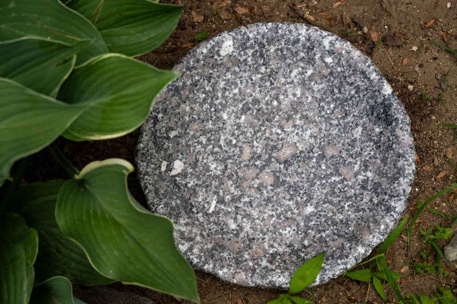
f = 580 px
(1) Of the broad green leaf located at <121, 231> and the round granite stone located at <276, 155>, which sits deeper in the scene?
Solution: the round granite stone
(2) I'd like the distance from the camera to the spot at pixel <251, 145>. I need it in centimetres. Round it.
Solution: 82 centimetres
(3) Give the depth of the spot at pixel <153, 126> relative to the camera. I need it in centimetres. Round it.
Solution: 82 centimetres
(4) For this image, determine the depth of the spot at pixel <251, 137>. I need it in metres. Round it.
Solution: 0.82 metres
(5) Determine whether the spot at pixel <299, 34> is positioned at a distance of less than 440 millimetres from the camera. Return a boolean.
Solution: false
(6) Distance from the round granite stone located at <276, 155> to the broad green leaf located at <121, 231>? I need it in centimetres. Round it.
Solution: 26 centimetres
